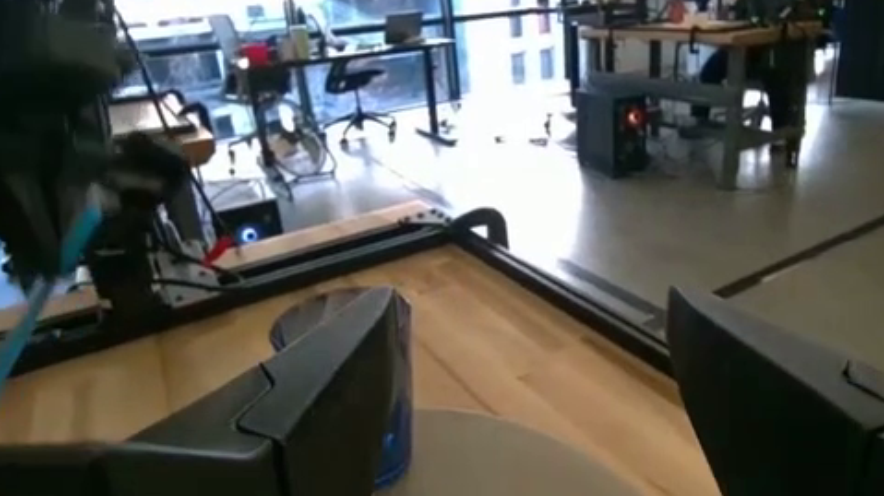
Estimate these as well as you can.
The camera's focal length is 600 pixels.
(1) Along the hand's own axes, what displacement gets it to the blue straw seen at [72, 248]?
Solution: The gripper should go 24.3 cm left, 7.8 cm down and 20.6 cm forward.
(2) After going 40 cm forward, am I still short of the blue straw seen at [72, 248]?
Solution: no
